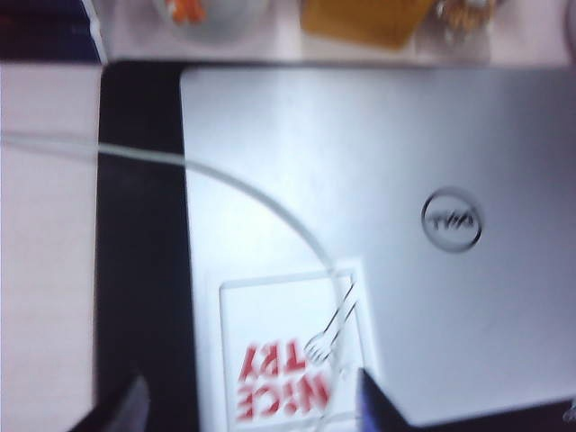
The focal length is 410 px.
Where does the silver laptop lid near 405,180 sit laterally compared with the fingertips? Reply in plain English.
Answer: Best guess: 7.7 centimetres to the right.
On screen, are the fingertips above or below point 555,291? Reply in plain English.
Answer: In the image, the fingertips are below point 555,291.
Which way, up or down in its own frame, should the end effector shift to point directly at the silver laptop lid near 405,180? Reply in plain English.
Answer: It's down in the gripper's frame.
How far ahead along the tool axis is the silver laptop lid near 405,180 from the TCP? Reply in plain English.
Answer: About 17.5 centimetres, forward only.
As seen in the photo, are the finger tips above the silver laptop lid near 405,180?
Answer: No.
